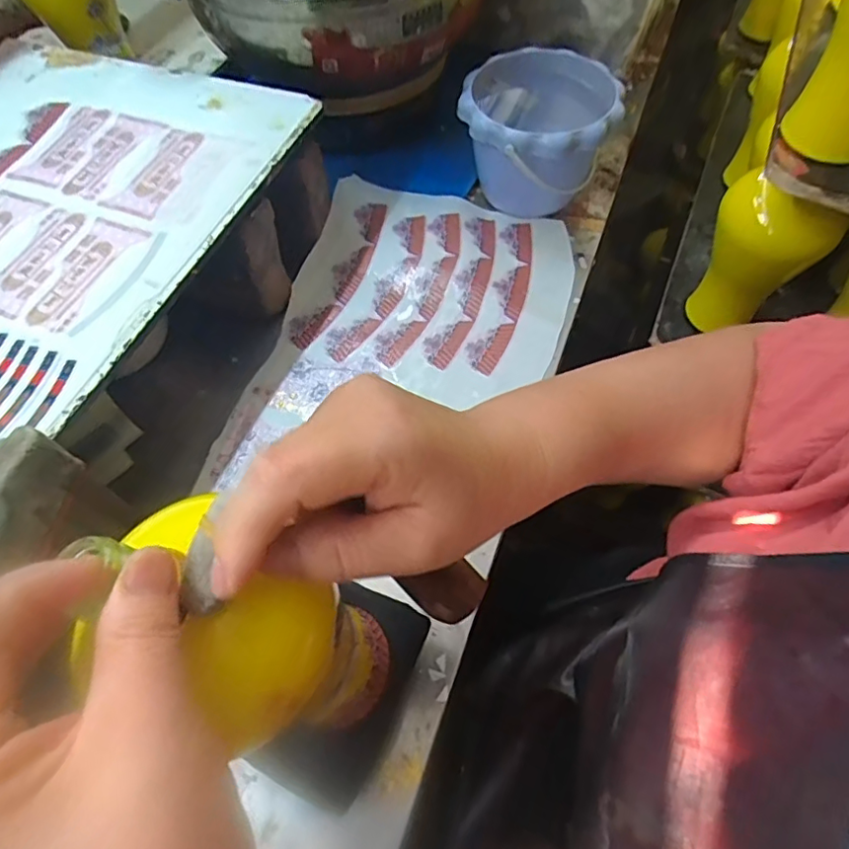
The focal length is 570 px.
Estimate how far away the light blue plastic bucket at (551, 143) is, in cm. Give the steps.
Edges: (534, 46), (534, 218)
True size ≈ 18.0 cm
Size in the image = 218 − 46 = 172 px
Depth = focal length × true size ÷ size in the image = 570 × 18.0 ÷ 172 = 59.7 cm
